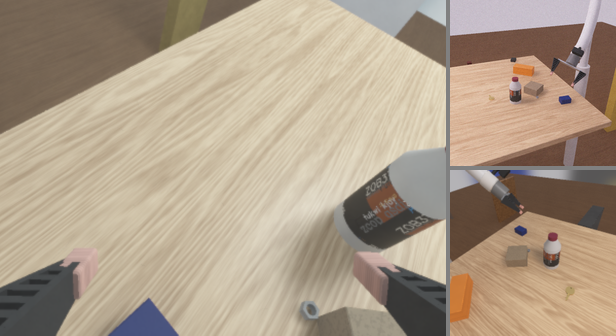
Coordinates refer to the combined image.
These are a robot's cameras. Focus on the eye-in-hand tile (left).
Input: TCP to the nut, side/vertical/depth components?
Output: right 0.074 meters, down 0.097 meters, forward 0.110 meters
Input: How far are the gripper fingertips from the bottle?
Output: 0.193 meters
